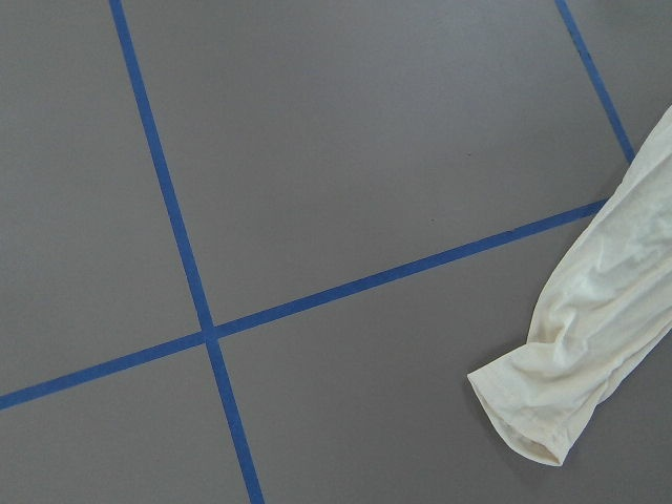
**From where this photo was taken, how far away is pixel x=306, y=343? Tell me briefly.**
15.4 inches.

**Tell me how far into the scene pixel x=552, y=449 sits, measured from the camera. Tell me briefly.**
I'd say 14.6 inches.

**depth of pixel x=647, y=293
Tell me briefly.**
Its depth is about 16.3 inches.

**What is the distance between the camera and pixel x=70, y=61? Tell me briefly.**
16.6 inches.

**How far are pixel x=379, y=484 and pixel x=70, y=61 from each other? Tell me briefly.**
The distance is about 17.1 inches.

**How long would a straight line from pixel x=306, y=343 to pixel x=549, y=423 be? Tell me briefly.**
Somewhere around 7.9 inches.

**Is pixel x=379, y=484 less than 6.9 inches out from the lens?**
No

